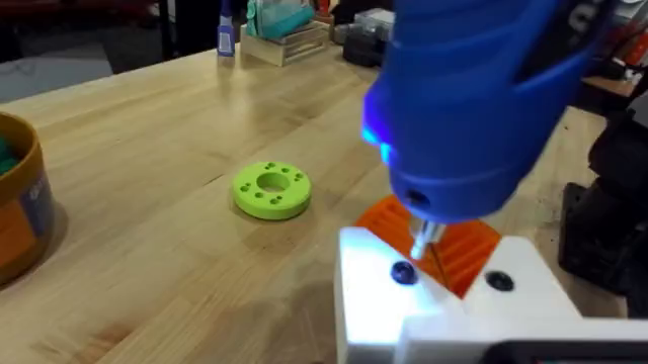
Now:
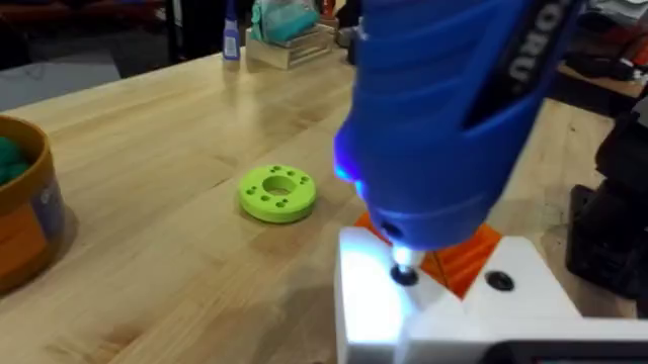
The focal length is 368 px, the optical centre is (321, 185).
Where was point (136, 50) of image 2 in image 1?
[129, 45]
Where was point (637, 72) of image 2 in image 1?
[629, 71]
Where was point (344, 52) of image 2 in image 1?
[340, 48]
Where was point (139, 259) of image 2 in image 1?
[130, 256]
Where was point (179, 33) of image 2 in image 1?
[173, 29]
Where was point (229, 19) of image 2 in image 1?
[224, 15]
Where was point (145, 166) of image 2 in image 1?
[137, 162]
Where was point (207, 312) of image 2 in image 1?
[199, 310]
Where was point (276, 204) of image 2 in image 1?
[271, 201]
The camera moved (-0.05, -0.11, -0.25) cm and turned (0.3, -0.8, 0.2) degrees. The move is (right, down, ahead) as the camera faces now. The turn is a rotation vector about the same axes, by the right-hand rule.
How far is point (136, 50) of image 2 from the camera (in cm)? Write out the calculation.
Match in image 1: (129, 45)
Lens distortion: small
Corrected for the turn = (129, 45) rotated by (-0.3, 0.8, -0.2) degrees = (135, 49)
Disparity in x = 135 - 136 = -1 px, too small to triangulate
Depth ≈ 247.6 cm
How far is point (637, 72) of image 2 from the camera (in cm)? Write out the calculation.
Match in image 1: (629, 71)
Lens distortion: small
Corrected for the turn = (629, 71) rotated by (-0.3, 0.8, -0.2) degrees = (637, 71)
Disparity in y = 71 - 72 = -1 px, too small to triangulate
Depth ≈ 114.0 cm
